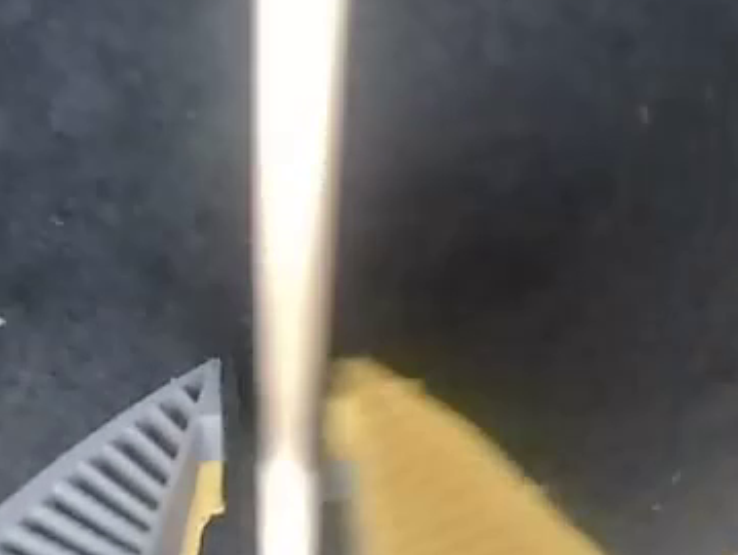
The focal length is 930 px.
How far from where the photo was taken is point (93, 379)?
0.388ft

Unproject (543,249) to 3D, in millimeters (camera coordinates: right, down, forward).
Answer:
(21, -3, 113)

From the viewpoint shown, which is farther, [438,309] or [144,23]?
[438,309]

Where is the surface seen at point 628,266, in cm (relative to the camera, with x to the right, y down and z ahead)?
(3.1, -0.1, 11.4)

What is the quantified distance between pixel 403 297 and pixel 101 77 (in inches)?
1.75

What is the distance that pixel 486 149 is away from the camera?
105 mm

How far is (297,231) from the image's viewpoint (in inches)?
4.22

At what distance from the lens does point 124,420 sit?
11.0 cm

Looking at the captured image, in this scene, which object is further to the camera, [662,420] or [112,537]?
[662,420]

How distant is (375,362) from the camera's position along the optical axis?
0.121m

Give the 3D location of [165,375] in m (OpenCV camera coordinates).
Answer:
(-0.026, 0.012, 0.118)

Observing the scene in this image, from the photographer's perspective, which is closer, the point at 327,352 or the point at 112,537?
the point at 112,537

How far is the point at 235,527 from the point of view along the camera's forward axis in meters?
0.133

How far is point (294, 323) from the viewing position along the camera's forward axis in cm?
11.4

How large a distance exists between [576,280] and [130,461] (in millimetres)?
57

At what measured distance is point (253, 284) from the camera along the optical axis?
112mm

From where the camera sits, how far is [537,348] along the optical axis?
121 millimetres

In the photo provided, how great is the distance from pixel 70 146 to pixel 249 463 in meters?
0.049

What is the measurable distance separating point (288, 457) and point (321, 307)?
0.024 metres
